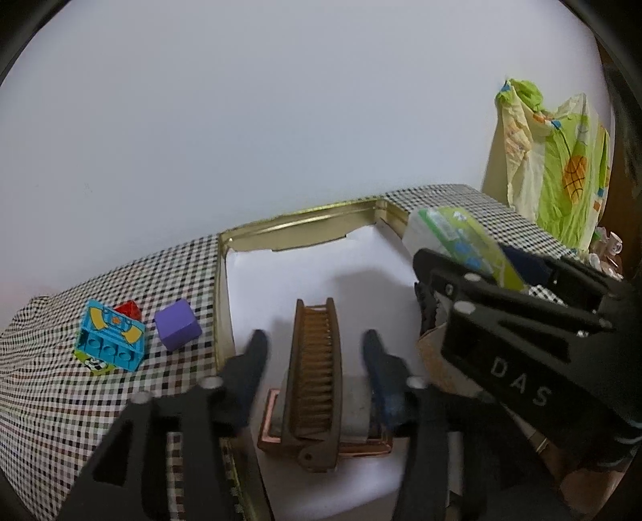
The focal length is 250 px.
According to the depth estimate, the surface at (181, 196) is 310 millimetres from the camera.
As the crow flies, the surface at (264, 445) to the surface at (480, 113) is 658 millimetres.
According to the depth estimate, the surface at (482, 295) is 81 millimetres from the camera.
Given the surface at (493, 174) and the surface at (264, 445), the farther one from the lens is the surface at (493, 174).
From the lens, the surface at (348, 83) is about 284 millimetres away.
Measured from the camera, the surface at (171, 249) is 339 millimetres away.
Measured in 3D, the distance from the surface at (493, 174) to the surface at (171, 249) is 738 millimetres.
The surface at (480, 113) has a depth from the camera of 361 millimetres.
